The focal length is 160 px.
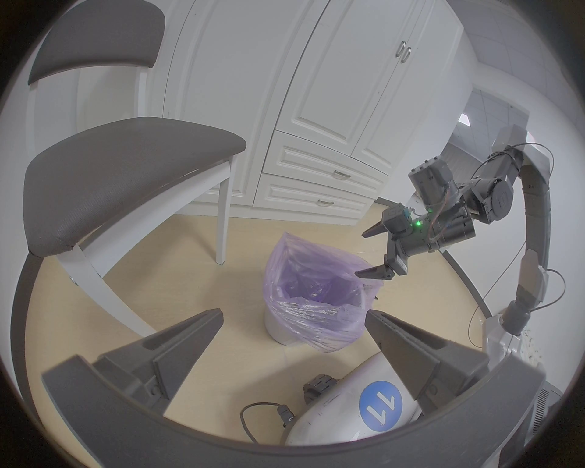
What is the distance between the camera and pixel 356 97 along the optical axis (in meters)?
0.49

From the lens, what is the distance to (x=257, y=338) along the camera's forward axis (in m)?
0.41

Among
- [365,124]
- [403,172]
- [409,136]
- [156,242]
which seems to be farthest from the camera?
[403,172]

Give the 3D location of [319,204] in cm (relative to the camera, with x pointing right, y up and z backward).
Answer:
(15.6, 17.2, -87.8)

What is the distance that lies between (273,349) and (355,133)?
905 millimetres

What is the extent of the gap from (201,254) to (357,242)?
0.91m

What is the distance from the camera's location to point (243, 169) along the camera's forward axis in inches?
23.74

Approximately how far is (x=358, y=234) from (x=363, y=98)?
0.85 meters

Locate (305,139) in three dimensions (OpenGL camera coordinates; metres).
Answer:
(0.055, 0.390, -0.585)

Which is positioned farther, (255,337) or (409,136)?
(409,136)

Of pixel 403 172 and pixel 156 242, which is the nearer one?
pixel 156 242

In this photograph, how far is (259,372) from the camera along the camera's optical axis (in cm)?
34.2

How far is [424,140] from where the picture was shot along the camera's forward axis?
1.42 metres

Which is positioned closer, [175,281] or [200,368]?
[200,368]

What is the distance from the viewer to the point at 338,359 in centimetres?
43.0

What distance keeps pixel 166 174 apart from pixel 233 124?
18.36 inches

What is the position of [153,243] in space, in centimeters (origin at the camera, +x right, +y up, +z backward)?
(-53.9, -3.6, -49.2)

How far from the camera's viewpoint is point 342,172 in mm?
755

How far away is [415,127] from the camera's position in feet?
2.14

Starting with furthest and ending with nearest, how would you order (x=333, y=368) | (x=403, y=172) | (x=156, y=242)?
(x=403, y=172) > (x=156, y=242) > (x=333, y=368)

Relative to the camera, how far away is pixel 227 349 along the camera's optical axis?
14.21 inches

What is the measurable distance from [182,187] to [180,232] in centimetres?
49.4

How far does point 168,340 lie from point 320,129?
0.73 meters
